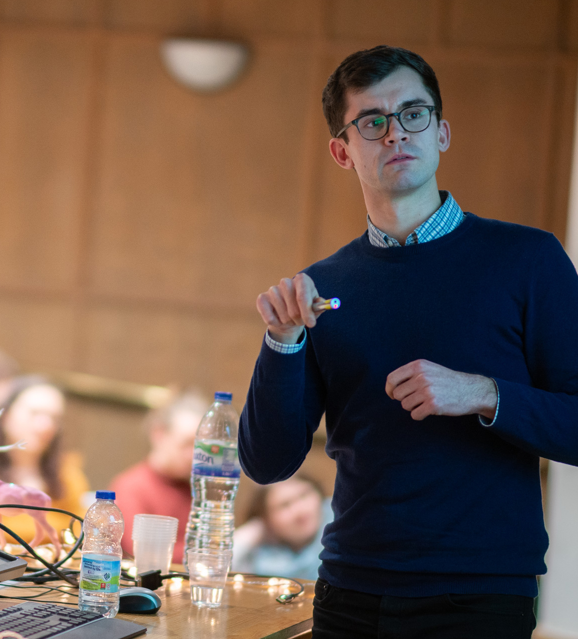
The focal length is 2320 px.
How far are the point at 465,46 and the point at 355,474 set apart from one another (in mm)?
7696

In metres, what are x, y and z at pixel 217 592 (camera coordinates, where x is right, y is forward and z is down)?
(-0.12, 3.98, 0.47)

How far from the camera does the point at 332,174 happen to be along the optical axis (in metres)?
11.3

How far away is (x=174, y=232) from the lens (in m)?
11.7

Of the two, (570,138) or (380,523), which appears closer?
(380,523)

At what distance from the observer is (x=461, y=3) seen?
434 inches

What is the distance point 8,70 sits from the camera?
12064 mm

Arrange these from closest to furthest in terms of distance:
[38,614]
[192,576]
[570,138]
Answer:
[38,614]
[192,576]
[570,138]

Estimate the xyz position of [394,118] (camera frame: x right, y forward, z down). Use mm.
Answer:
(165, 3616, -313)

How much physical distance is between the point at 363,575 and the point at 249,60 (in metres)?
8.28

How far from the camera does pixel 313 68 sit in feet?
37.1

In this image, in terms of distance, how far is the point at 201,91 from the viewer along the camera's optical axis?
1161cm

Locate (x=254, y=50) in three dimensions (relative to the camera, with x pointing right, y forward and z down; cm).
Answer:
(-17, 1148, -133)

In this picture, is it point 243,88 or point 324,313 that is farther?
point 243,88

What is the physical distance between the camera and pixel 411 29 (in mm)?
11121

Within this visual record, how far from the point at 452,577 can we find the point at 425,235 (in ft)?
1.98

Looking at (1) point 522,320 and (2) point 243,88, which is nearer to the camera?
(1) point 522,320

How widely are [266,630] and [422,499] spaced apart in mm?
459

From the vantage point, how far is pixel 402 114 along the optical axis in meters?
3.63

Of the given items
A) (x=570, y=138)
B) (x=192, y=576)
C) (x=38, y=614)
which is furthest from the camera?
(x=570, y=138)

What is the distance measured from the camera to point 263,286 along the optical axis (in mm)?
11439

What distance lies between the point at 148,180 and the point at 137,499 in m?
3.97

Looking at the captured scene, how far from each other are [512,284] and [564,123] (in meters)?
7.49
